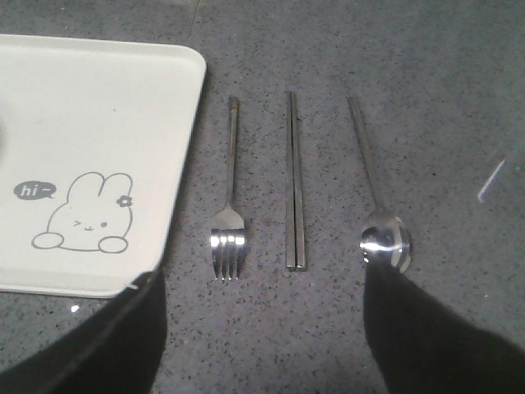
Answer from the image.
Input: Do I correct left or right to get aligned with the spoon?
Output: right
Input: If the gripper were to line up with the fork, would it shift left or right?
Output: left
Input: What distance separates the spoon from the camera, in centimetres?
Output: 29.9 centimetres
Input: Determine the axial distance between the fingertips and the fork. Give it in centimetres.
Output: 16.2 centimetres
